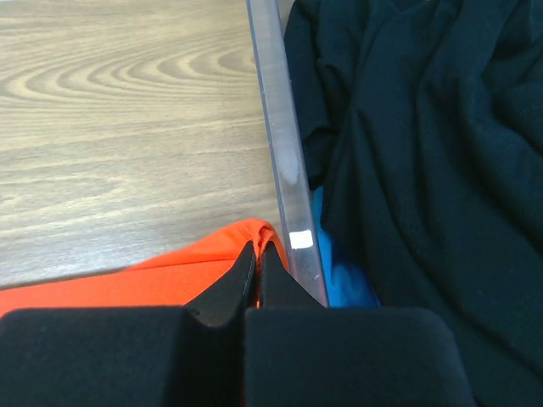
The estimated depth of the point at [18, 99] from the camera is 0.22 m.
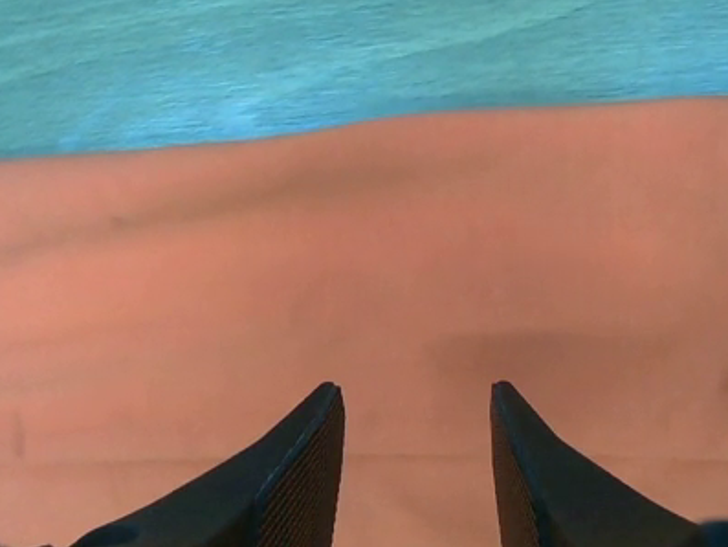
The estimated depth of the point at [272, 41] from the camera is 0.20 m.
